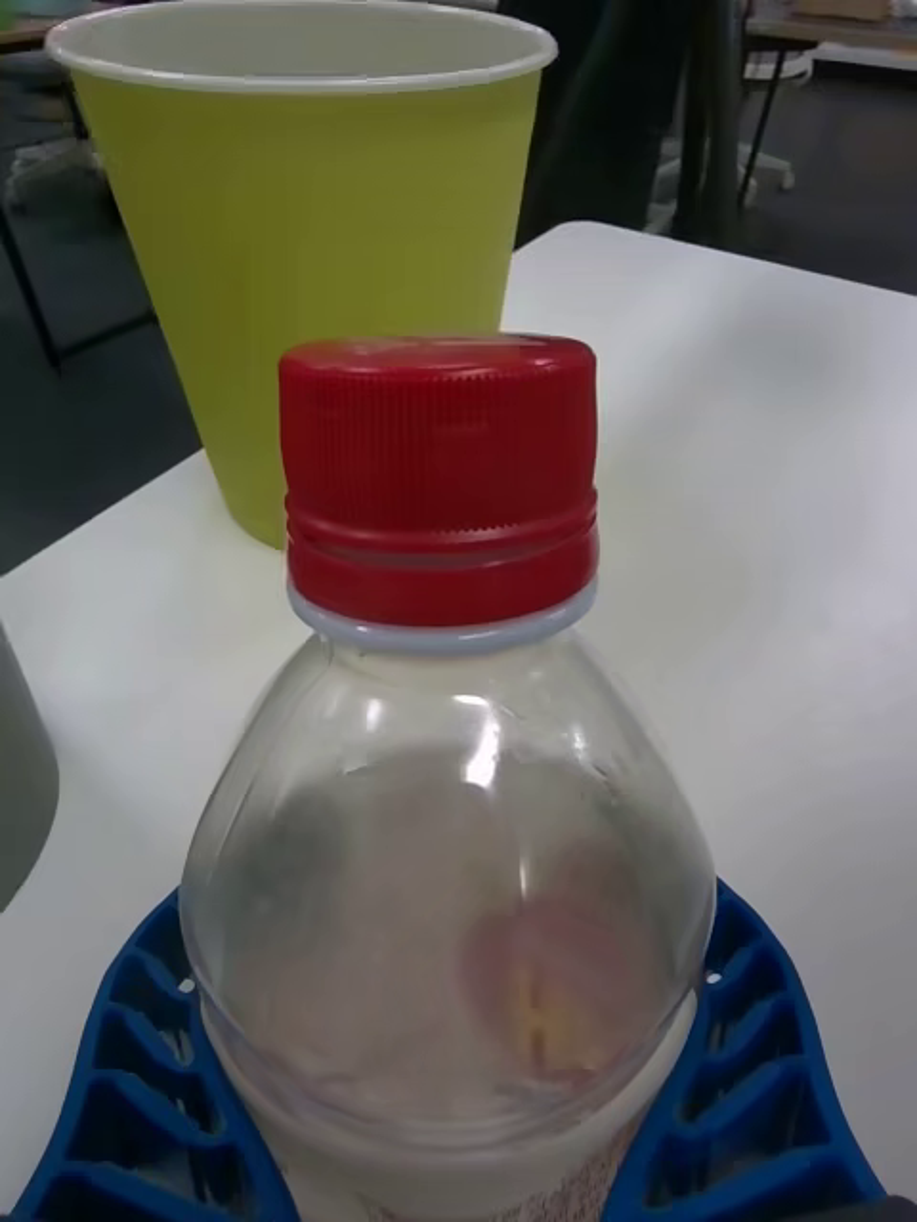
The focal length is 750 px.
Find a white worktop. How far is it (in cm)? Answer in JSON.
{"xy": [765, 499], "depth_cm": 48.1}
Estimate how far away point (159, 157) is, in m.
0.27
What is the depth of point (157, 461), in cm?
183.8
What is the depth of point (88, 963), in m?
0.27
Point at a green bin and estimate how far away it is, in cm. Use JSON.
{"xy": [304, 249], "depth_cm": 29.2}
